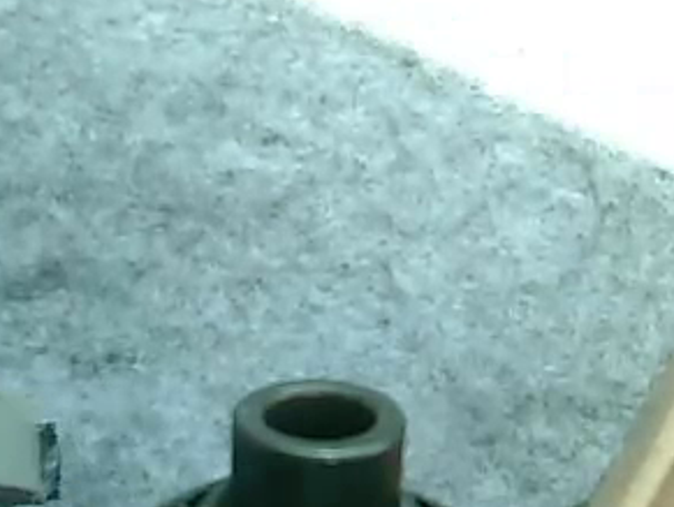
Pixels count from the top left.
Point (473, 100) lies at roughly 26 cm from the camera.
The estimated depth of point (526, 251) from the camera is 24 cm.
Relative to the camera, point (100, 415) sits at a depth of 21 cm.
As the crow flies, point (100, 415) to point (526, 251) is 10 cm.
